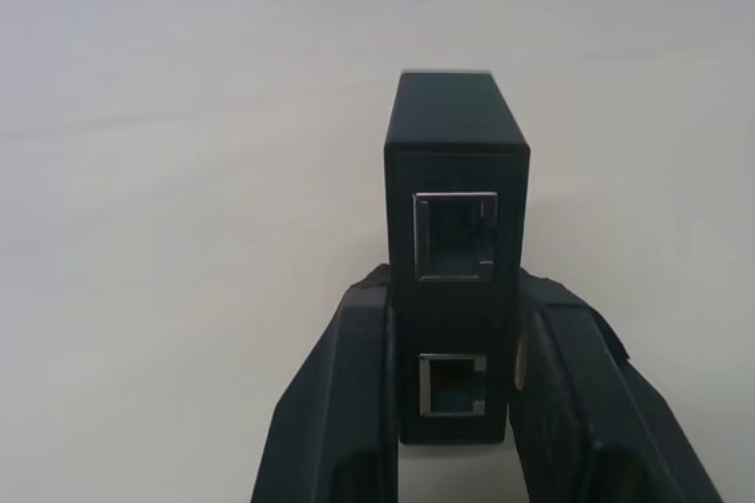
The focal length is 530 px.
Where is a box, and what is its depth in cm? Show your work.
Pixel: (456, 173)
Edges: (390, 258), (520, 258)
Span in the image = 520 - 390 = 130 px
Physical span ≈ 2.0 cm
Depth = focal length × physical span / span in the image = 530 × 2.0 / 130 = 8.2 cm
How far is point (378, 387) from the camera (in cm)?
6.4
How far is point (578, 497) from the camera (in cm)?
6.1
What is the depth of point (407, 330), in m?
0.083
